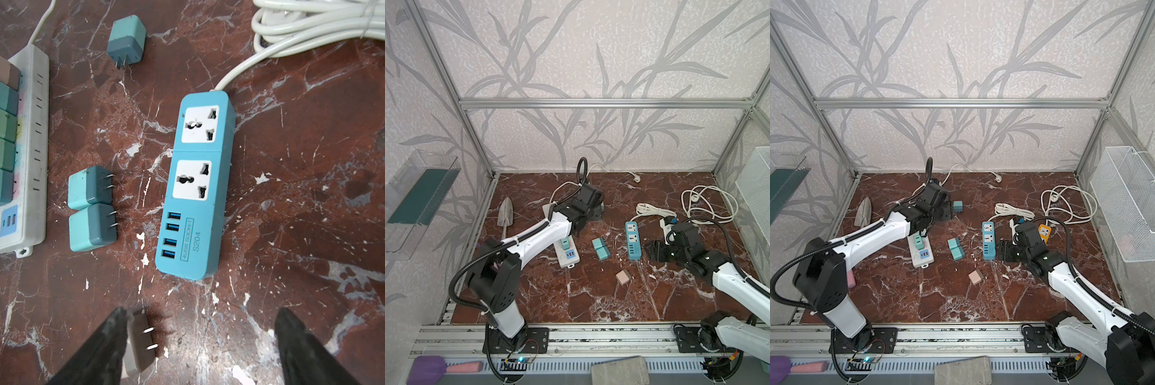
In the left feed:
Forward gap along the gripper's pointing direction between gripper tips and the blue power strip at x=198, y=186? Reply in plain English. 4.4 inches.
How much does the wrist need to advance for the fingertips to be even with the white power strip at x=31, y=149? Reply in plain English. It's 9.3 inches.
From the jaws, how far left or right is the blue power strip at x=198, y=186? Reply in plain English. 0.1 inches to the left, roughly.
